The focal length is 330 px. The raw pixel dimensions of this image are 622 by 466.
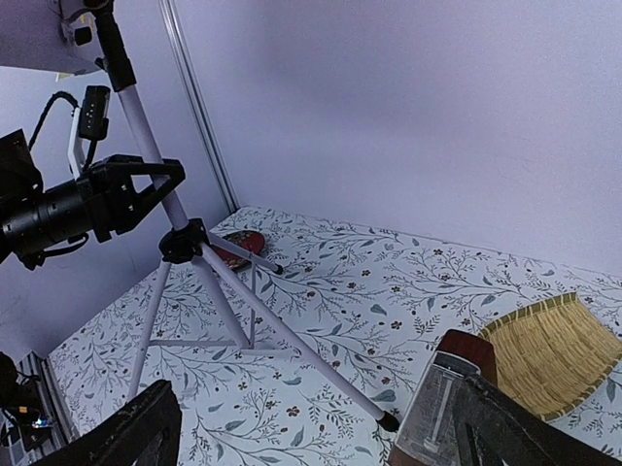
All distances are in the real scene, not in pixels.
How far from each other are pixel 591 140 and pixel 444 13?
28.9 centimetres

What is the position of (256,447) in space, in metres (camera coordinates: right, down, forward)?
(-0.071, 0.274, 0.355)

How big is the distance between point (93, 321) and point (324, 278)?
1.836 ft

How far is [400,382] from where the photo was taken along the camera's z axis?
395 mm

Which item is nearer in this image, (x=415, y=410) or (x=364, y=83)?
(x=415, y=410)

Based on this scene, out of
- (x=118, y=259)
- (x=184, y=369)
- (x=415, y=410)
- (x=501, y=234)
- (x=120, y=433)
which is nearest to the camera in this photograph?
(x=120, y=433)

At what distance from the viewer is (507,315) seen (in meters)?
0.391

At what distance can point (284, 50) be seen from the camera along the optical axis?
0.610 m

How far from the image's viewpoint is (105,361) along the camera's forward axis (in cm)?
53.3

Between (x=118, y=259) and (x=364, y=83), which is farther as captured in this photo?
(x=118, y=259)

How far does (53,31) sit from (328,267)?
1.892 feet

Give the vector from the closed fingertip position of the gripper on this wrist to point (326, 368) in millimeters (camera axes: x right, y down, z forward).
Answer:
(13, 88, 227)

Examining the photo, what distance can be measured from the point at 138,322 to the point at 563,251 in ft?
2.751

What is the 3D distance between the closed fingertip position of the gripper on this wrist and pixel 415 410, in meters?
0.195

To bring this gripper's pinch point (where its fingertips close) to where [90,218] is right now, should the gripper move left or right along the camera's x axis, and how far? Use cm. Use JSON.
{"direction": "left", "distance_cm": 20.4}

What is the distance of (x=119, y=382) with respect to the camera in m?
0.482

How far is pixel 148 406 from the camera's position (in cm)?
7.6

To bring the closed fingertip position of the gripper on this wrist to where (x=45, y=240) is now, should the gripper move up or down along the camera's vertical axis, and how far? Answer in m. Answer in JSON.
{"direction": "up", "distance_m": 0.043}

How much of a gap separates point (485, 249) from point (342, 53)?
1.477 feet

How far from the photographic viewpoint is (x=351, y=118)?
2.002 ft

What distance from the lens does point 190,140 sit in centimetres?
87.5

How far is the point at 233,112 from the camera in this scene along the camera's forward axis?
80.2cm

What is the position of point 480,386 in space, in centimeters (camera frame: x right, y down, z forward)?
(4.9, 4.6, 8.1)

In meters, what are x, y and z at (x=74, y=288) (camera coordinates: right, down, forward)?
(-0.600, 0.145, 0.678)

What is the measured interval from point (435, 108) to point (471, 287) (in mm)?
303

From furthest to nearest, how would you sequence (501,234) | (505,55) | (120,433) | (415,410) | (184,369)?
(501,234)
(184,369)
(505,55)
(415,410)
(120,433)
